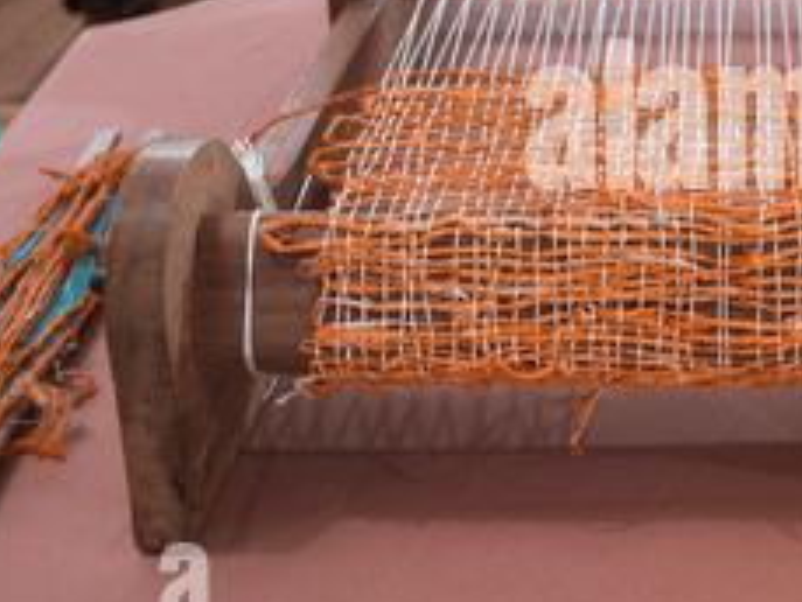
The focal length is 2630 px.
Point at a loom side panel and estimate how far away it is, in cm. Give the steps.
Position in the image: (162, 341)
Edges: (169, 145), (173, 540)
Span in pixels = √((173 − 169)² + (540 − 145)²) = 395 px
Actual span ≈ 13.2 cm
Depth = focal length × actual span / span in pixels = 2630 × 13.2 / 395 = 87.9 cm
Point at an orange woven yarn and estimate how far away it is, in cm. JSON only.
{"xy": [733, 260], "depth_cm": 88.2}
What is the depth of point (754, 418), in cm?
96.0
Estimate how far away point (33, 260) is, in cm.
103.9
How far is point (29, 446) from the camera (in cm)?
94.4
